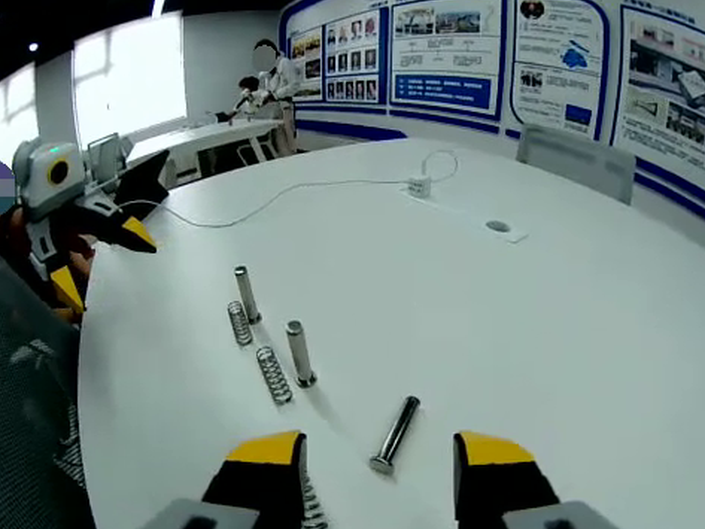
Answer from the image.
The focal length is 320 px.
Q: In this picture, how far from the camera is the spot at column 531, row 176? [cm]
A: It's roughly 75.6 cm from the lens.
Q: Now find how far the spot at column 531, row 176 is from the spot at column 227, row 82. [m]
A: I'd say 4.557 m.
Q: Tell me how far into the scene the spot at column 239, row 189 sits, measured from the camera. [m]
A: It's about 0.655 m away.
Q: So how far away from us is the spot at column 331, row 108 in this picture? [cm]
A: It's 354.3 cm away.
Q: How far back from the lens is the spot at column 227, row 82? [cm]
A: About 380.3 cm.
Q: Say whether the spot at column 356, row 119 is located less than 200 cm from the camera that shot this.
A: no
